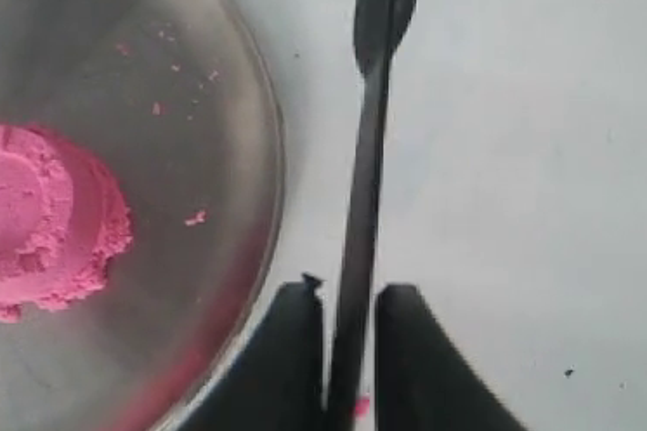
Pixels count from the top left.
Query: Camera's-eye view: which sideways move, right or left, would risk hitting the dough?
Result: left
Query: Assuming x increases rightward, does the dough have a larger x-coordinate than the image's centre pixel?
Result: no
